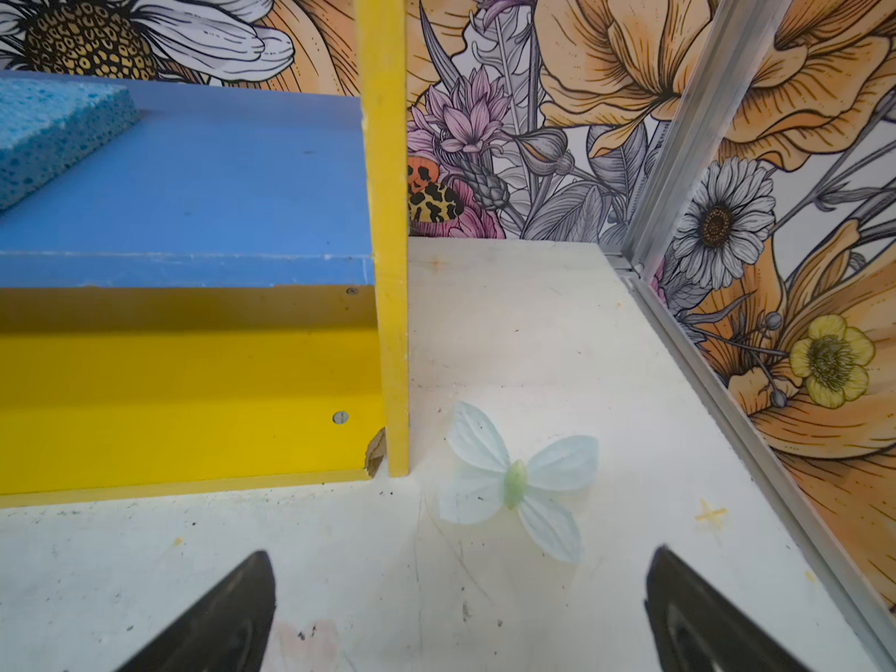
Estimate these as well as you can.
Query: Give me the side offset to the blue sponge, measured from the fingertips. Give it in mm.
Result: left by 161mm
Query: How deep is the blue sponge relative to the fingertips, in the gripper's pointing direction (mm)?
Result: approx. 98mm
